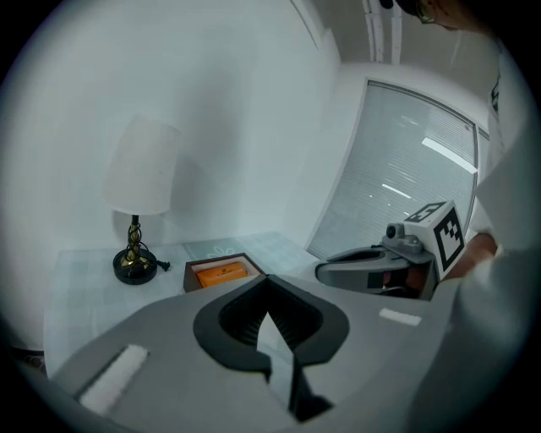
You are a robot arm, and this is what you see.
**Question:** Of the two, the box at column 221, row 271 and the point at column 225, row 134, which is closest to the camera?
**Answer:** The box at column 221, row 271.

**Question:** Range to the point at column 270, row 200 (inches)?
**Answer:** 32.0 inches.

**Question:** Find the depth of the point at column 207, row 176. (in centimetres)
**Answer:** 43.2 centimetres.

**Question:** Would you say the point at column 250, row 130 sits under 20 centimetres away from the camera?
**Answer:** No.

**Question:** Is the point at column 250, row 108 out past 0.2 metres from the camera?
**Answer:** Yes.

